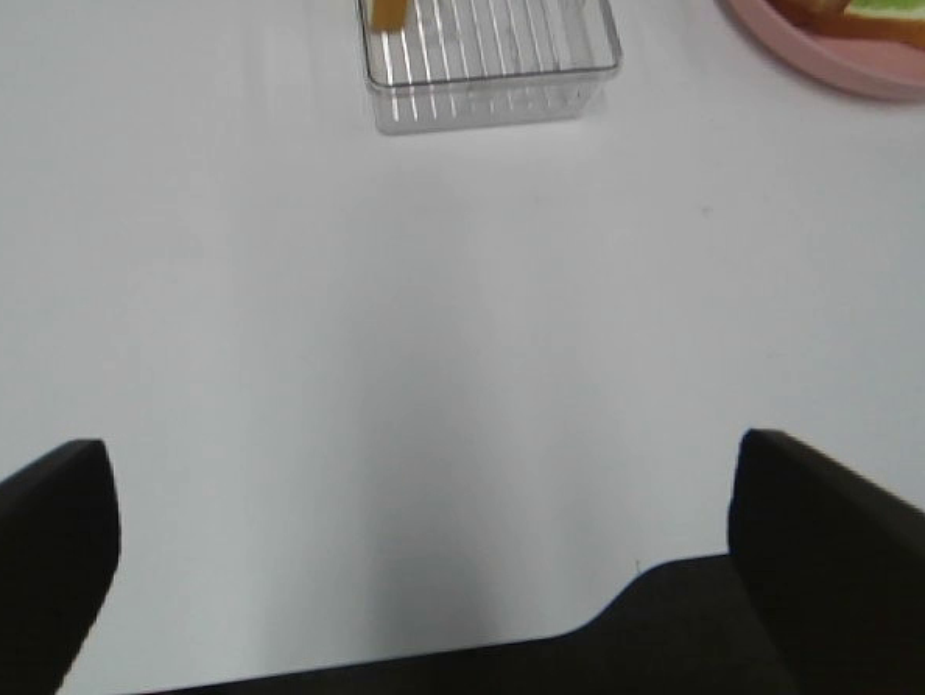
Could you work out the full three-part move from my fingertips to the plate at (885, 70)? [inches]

right by 10.3 inches, up by 1.2 inches, forward by 13.4 inches

